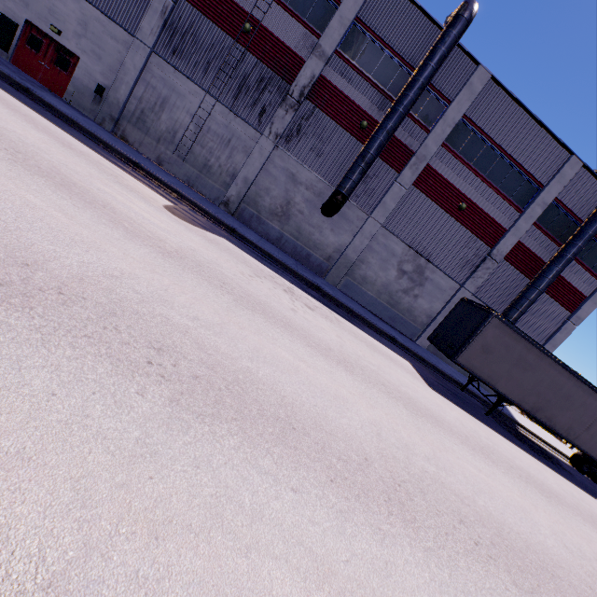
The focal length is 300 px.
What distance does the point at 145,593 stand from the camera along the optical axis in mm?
1671

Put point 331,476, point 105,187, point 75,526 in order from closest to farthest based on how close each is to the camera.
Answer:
1. point 75,526
2. point 331,476
3. point 105,187

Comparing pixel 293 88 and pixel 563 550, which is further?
pixel 293 88

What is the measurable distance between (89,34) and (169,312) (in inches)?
806

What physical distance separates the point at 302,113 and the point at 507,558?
1957cm

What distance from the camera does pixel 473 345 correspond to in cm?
1325

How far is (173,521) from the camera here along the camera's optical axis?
2.07 m

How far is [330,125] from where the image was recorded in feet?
57.2

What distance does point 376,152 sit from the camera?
1620 centimetres

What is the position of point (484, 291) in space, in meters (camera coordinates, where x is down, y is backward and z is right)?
(-0.48, -20.47, 12.76)

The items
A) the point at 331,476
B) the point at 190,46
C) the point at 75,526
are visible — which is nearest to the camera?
the point at 75,526

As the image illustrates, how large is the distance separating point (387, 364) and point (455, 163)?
1453 centimetres

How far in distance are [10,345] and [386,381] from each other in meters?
8.07

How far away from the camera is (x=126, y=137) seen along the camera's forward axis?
17219mm

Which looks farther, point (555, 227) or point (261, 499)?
point (555, 227)

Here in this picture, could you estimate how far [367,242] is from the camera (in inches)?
752

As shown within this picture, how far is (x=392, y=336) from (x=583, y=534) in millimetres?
9577

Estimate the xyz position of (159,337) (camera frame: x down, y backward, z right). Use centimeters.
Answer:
(49, -378, -177)

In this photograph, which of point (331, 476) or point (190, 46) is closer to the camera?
point (331, 476)

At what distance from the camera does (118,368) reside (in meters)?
2.94

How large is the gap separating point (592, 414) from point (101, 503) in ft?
65.5

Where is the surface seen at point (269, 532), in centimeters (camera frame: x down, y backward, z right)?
(191, -244, -24)

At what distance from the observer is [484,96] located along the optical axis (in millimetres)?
17344
